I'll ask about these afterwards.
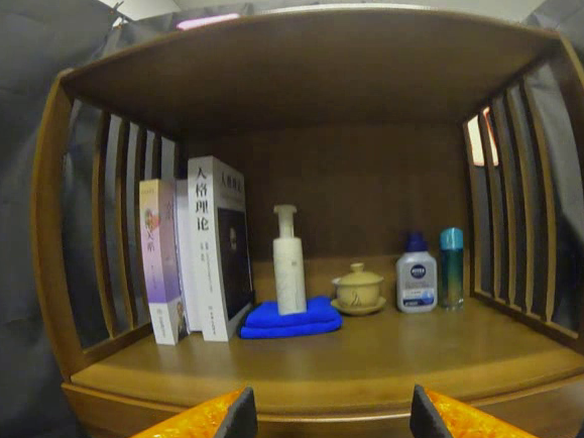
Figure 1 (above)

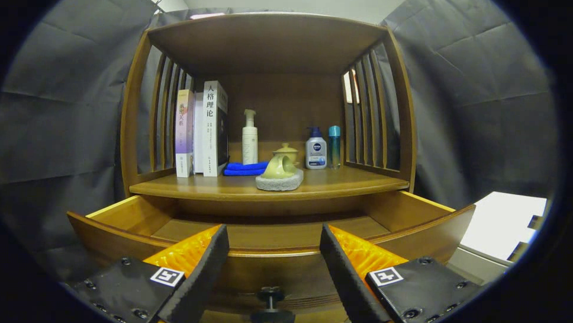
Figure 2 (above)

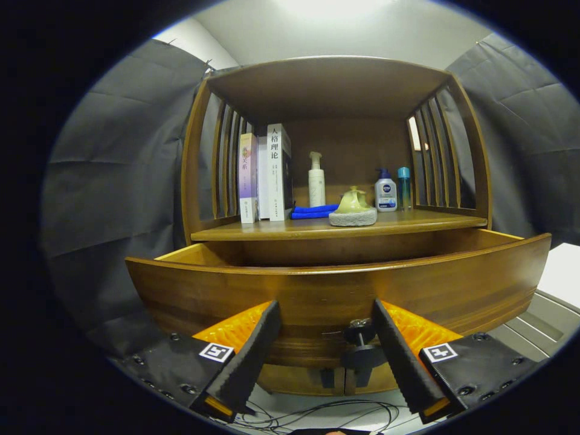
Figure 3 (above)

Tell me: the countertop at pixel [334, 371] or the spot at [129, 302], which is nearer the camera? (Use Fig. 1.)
countertop at pixel [334, 371]

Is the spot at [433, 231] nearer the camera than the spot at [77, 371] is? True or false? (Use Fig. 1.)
False

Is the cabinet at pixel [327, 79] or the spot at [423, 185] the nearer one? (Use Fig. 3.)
cabinet at pixel [327, 79]

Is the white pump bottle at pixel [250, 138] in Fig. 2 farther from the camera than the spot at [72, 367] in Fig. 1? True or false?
True

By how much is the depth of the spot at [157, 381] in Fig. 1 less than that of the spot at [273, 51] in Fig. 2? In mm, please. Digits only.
170

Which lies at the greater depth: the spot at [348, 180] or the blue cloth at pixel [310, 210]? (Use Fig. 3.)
spot at [348, 180]

